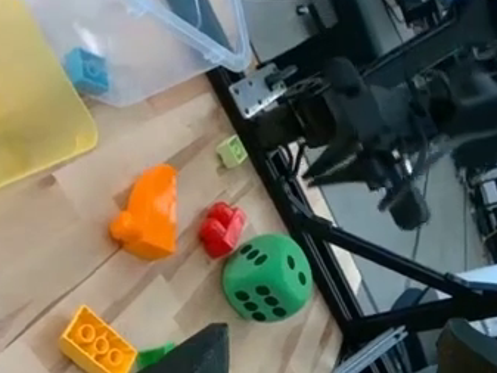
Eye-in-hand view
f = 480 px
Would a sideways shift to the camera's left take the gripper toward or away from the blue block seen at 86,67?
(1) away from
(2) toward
(2) toward
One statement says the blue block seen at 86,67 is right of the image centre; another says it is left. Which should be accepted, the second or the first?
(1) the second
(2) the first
(1) the second
